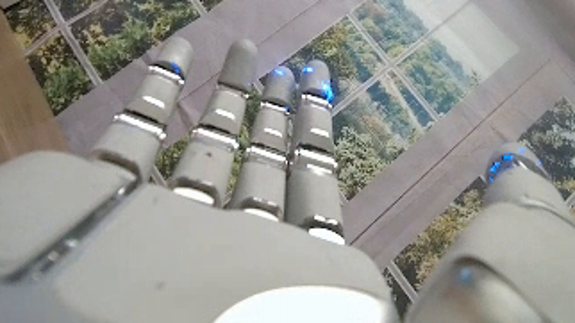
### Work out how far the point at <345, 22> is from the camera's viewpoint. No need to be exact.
66 cm.

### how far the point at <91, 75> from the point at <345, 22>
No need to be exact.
42 cm.

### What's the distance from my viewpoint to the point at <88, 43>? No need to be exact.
68 cm.

